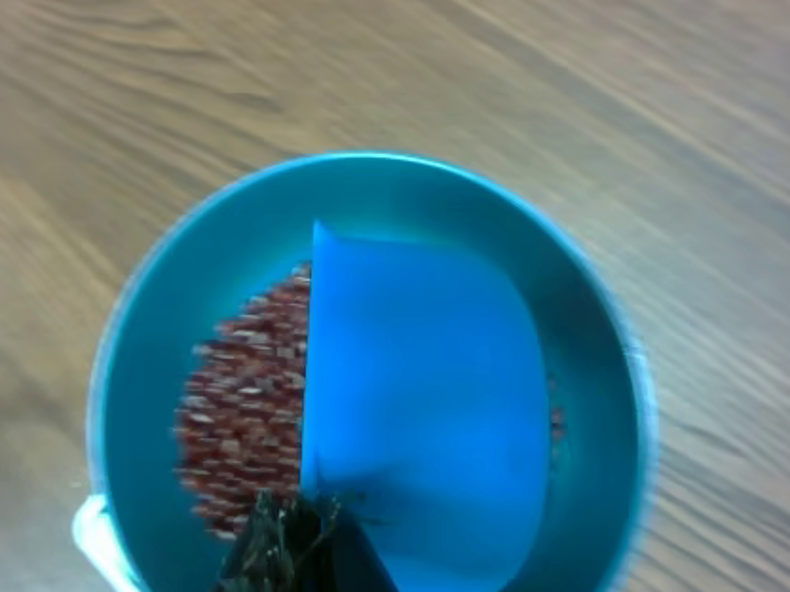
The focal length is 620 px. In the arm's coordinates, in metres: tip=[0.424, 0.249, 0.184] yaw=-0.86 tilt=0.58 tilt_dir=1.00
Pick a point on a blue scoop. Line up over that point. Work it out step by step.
Blue scoop: at (428, 391)
Going straight down, the gripper lands at: (396, 437)
Offset right in the image ≈ 0.017 m
Offset up in the image ≈ 0.023 m
Image right, in the arm's axes = (cos(yaw), sin(yaw)) = (cos(-0.86), sin(-0.86)) = (0.652, -0.758)
Image up, in the arm's axes = (-sin(yaw), cos(yaw)) = (0.758, 0.652)
Move = offset right * image right + offset up * image up = 0.017 * (0.652, -0.758) + 0.023 * (0.758, 0.652) = (0.029, 0.002) m
Goal = tip + move = (0.424, 0.249) + (0.029, 0.002) = (0.453, 0.251) m
Distance to move = sqrt(0.029^2 + 0.002^2) = 0.029 m
Lined up to begin with (within 0.02 m)? 0.029 >= 0.02, so no
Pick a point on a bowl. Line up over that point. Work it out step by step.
Bowl: at (382, 196)
Going straight down, the gripper lands at: (396, 437)
Offset right in the image ≈ 0.001 m
Offset up in the image ≈ 0.087 m
Image right, in the arm's axes = (cos(yaw), sin(yaw)) = (cos(-0.86), sin(-0.86)) = (0.652, -0.758)
Image up, in the arm's axes = (-sin(yaw), cos(yaw)) = (0.758, 0.652)
Move = offset right * image right + offset up * image up = 0.001 * (0.652, -0.758) + 0.087 * (0.758, 0.652) = (0.067, 0.056) m
Goal = tip + move = (0.424, 0.249) + (0.067, 0.056) = (0.491, 0.305) m
Distance to move = sqrt(0.067^2 + 0.056^2) = 0.087 m
Lined up to begin with (within 0.02 m)? 0.087 >= 0.02, so no
